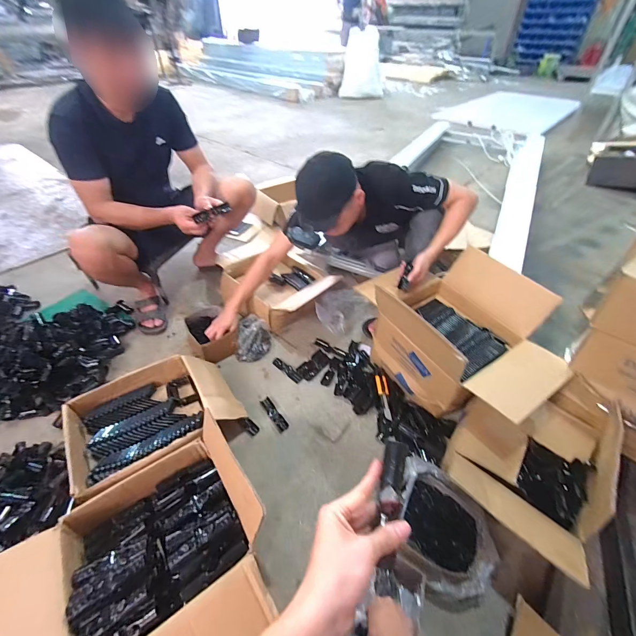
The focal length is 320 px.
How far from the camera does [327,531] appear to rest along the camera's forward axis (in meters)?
0.33

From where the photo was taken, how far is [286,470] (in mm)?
865

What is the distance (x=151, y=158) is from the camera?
3.748 feet

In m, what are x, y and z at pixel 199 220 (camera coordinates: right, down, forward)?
(-0.383, -0.315, 1.022)

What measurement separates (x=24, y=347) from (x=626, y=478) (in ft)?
5.86

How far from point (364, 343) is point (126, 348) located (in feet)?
2.90

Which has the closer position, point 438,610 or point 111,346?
point 438,610

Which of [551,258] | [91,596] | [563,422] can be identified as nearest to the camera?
[91,596]

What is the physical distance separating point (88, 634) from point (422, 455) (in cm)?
78.3

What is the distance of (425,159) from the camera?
8.268 feet

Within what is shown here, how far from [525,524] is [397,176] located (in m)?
0.92

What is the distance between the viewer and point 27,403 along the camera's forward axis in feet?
3.15

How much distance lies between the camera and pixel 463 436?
2.615ft

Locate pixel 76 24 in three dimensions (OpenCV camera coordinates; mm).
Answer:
(-621, -753, 809)

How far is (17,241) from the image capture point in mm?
1718

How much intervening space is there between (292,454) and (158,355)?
61.8 centimetres

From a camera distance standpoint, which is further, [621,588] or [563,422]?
[563,422]

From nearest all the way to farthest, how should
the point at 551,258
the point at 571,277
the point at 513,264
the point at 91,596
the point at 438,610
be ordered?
the point at 91,596, the point at 438,610, the point at 513,264, the point at 571,277, the point at 551,258

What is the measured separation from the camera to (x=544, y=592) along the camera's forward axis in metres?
0.68

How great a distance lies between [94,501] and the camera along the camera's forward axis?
682 millimetres

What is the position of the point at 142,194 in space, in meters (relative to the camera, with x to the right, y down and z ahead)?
(-0.664, -0.469, 1.194)

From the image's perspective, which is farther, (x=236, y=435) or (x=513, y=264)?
(x=513, y=264)

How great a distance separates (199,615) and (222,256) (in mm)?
1149
